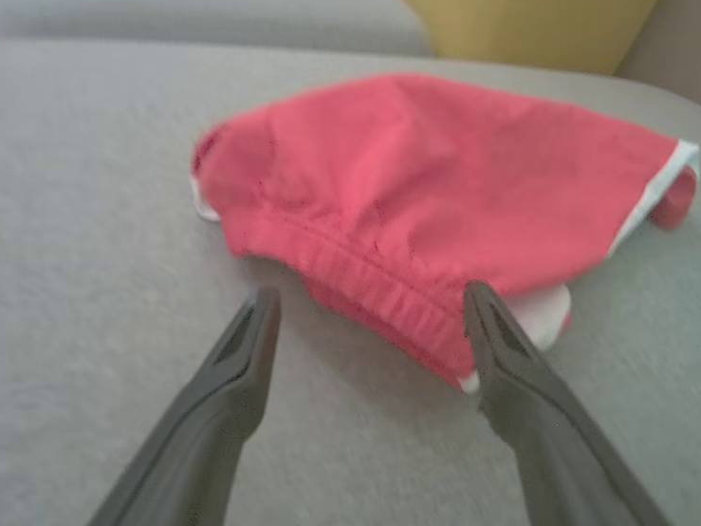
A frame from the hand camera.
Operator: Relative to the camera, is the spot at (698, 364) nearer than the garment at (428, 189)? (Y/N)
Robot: N
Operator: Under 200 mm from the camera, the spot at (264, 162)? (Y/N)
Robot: Y
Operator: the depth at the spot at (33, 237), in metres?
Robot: 0.193
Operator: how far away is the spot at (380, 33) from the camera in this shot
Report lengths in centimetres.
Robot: 61.8
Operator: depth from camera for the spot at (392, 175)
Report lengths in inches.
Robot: 6.3
